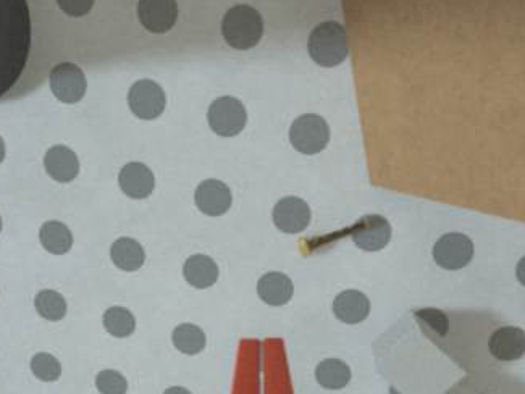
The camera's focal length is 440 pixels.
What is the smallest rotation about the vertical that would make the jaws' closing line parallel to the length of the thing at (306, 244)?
approx. 23 degrees
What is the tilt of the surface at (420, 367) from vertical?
approx. 90 degrees
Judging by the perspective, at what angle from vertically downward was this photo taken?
approx. 12 degrees
